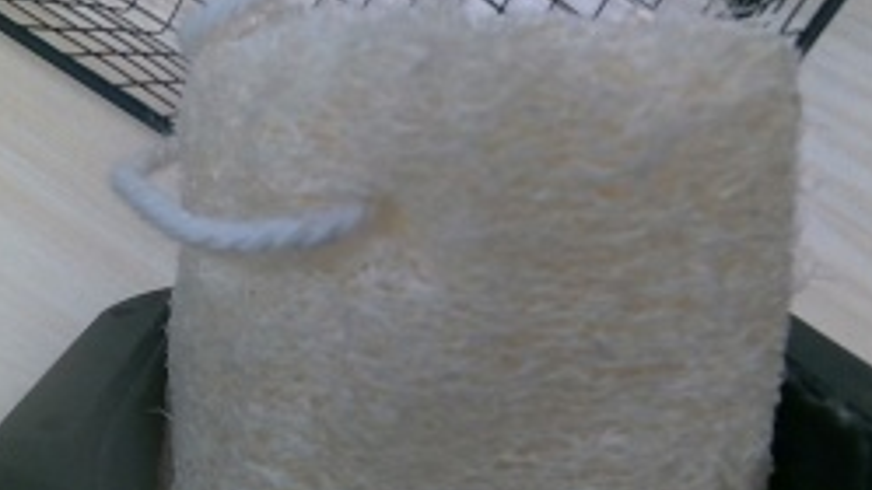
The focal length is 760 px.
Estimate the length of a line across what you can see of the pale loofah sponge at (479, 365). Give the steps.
Real span ≈ 5.4 cm
Edge pixels: (172, 352), (773, 379)
Span in the image = √((773 − 172)² + (379 − 352)²) = 602 px
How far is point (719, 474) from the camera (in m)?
0.07
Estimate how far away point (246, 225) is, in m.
0.06
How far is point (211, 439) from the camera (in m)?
0.07
